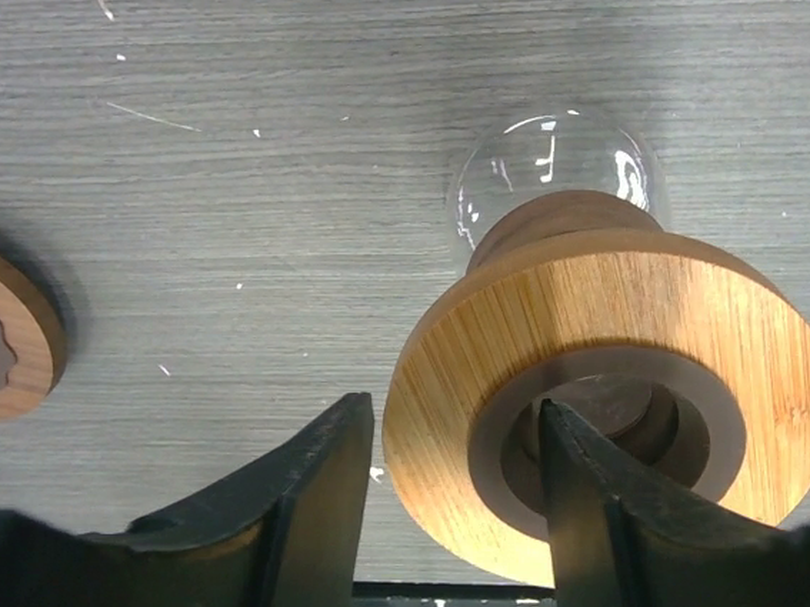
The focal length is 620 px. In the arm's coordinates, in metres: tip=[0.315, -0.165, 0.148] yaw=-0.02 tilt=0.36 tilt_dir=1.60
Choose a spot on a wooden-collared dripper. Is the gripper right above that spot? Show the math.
Wooden-collared dripper: at (656, 320)
Going straight down, the gripper lands at: (450, 412)
Gap right in the picture: about 0.039 m
Gap up in the picture: about 0.034 m
Picture right, in the arm's axes = (cos(yaw), sin(yaw)) = (cos(-0.02), sin(-0.02)) = (1.000, -0.020)
Picture up, in the arm's axes = (-sin(yaw), cos(yaw)) = (0.020, 1.000)
Move = gap right * picture right + gap up * picture up = 0.039 * (1.000, -0.020) + 0.034 * (0.020, 1.000) = (0.040, 0.033) m
Target = tip + move = (0.315, -0.165) + (0.040, 0.033) = (0.355, -0.132) m
Distance to move = sqrt(0.040^2 + 0.033^2) = 0.052 m
Lined up (within 0.02 m)? 0.052 >= 0.02, so no
